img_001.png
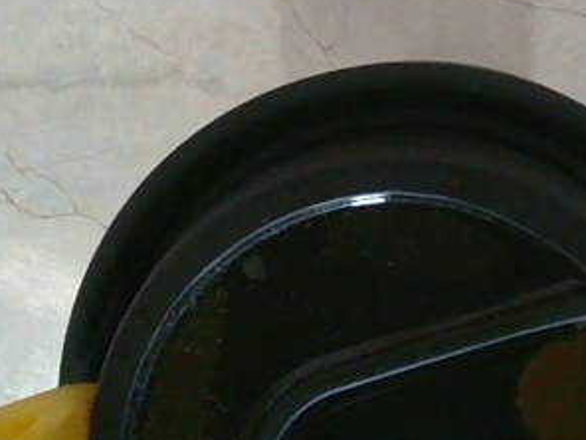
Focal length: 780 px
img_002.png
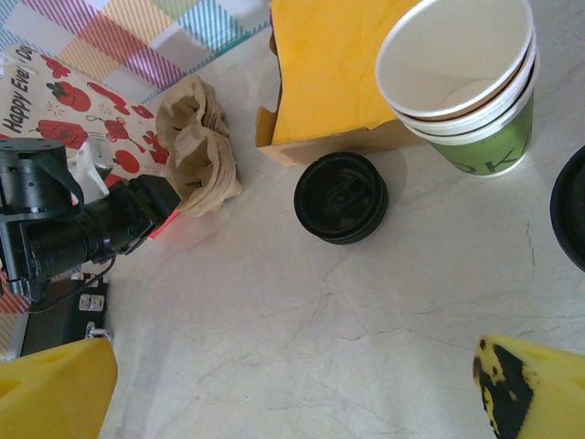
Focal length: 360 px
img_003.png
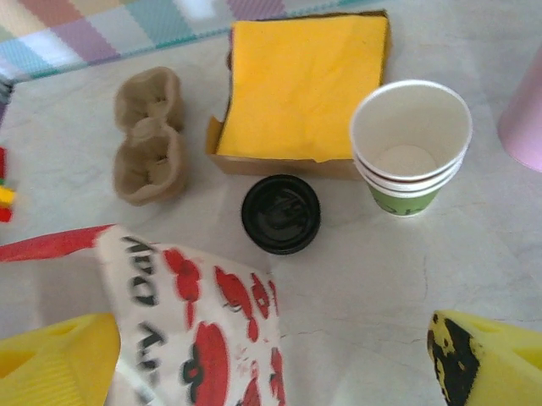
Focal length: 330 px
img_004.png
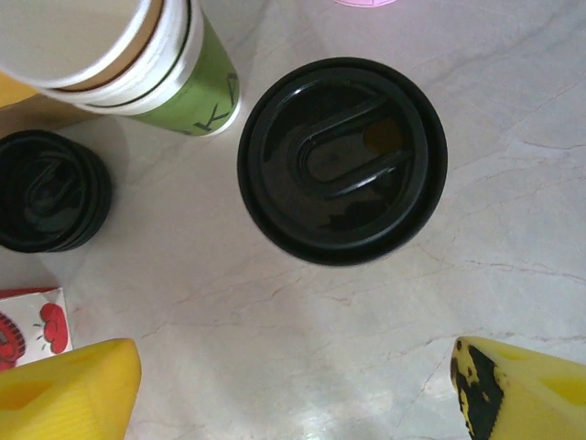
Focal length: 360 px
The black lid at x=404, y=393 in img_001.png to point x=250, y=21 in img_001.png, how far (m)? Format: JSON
{"estimate_m": 0.137}
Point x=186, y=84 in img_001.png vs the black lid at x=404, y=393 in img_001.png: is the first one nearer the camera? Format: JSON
{"estimate": false}
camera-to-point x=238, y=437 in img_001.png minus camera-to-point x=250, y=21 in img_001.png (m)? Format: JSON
{"estimate_m": -0.114}
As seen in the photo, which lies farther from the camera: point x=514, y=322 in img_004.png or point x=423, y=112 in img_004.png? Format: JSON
{"estimate": "point x=514, y=322 in img_004.png"}
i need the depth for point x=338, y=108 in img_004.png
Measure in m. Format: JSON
{"estimate_m": 0.145}
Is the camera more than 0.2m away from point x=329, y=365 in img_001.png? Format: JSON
{"estimate": false}
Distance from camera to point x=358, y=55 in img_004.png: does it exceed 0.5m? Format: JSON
{"estimate": false}
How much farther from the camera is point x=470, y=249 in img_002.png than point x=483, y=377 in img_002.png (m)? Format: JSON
{"estimate_m": 0.219}
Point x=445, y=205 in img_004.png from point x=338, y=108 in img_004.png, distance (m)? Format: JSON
{"estimate_m": 0.140}
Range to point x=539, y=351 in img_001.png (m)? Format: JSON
{"estimate_m": 0.083}
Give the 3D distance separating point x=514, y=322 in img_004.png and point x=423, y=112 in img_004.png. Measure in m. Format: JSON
{"estimate_m": 0.178}
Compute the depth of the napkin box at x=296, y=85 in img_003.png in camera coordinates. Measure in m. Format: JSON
{"estimate_m": 0.434}
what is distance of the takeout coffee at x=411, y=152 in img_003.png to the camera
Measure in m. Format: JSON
{"estimate_m": 0.337}
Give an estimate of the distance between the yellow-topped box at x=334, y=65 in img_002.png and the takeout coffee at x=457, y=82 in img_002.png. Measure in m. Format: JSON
{"estimate_m": 0.164}
